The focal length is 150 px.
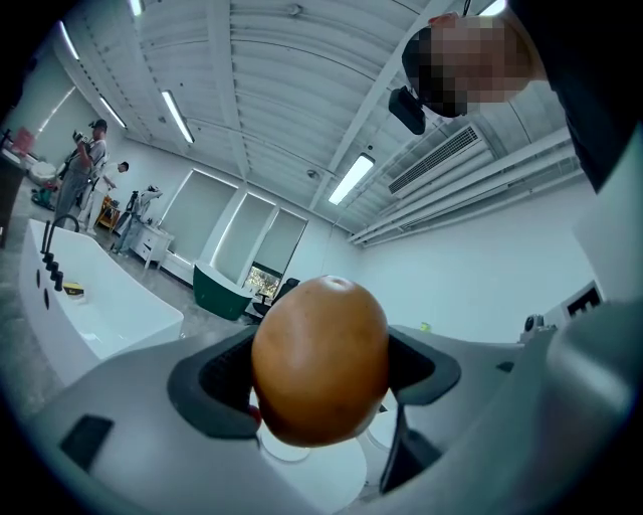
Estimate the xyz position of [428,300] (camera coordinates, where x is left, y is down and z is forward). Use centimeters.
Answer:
(-125.2, 54.6, 152.0)

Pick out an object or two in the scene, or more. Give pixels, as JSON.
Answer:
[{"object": "food", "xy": [320, 358]}]

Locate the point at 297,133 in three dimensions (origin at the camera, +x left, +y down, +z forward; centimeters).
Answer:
(31.5, -161.3, 170.6)

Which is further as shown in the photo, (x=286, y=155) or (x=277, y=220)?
(x=277, y=220)

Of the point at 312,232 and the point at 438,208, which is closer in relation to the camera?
the point at 438,208

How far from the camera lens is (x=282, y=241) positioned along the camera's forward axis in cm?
335.0

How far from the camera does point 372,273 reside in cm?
287.6

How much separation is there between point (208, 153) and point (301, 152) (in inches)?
98.90

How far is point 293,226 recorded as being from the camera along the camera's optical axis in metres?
3.46

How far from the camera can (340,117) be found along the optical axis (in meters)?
1.32

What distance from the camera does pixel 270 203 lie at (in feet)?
11.01

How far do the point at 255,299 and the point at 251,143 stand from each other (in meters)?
2.98

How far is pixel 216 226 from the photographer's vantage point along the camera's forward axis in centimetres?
290.6

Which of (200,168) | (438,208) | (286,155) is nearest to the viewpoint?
(438,208)

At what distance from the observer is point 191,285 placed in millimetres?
2536

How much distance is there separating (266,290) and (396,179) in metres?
3.13

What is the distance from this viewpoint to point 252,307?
2.86 m

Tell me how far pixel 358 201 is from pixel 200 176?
3.78 m
